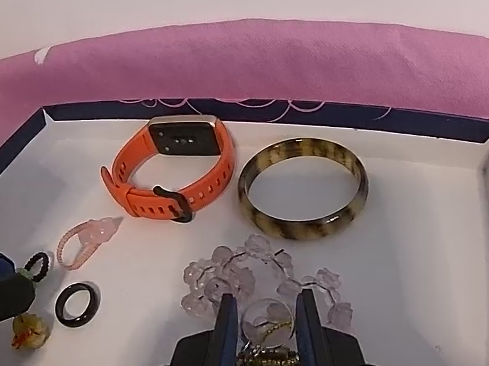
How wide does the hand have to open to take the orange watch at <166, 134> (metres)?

It measures about 0.067 metres.

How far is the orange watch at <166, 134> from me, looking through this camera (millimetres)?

About 209 millimetres from the camera.

